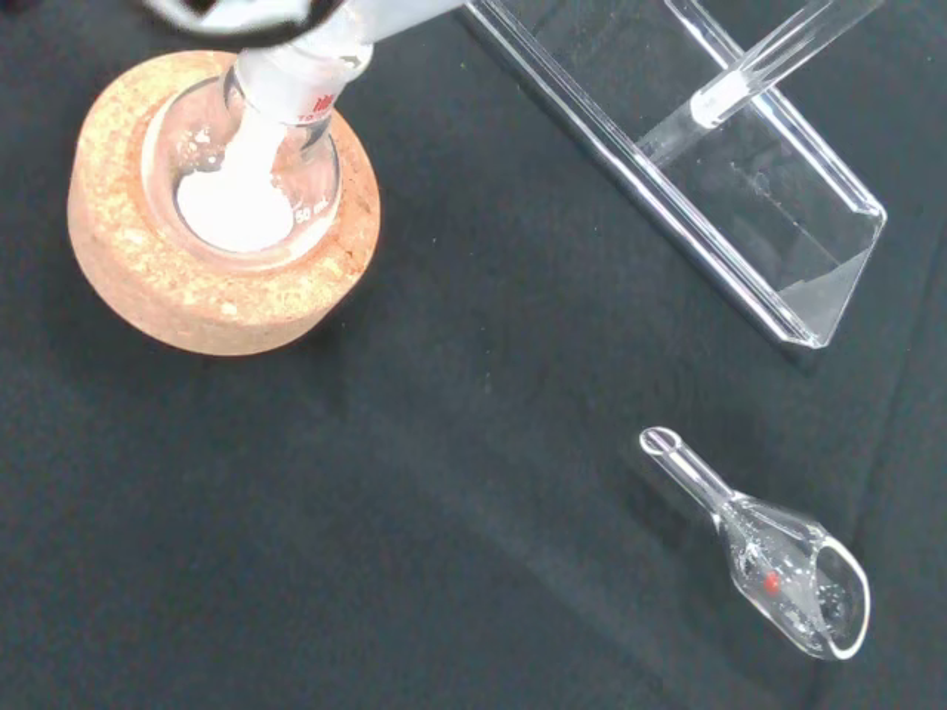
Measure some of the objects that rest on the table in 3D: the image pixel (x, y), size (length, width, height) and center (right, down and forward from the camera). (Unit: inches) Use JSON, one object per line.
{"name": "glass weighing funnel", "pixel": [790, 568], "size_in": [4.1, 1.2, 1.2], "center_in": [3.8, 2.5, 12.2]}

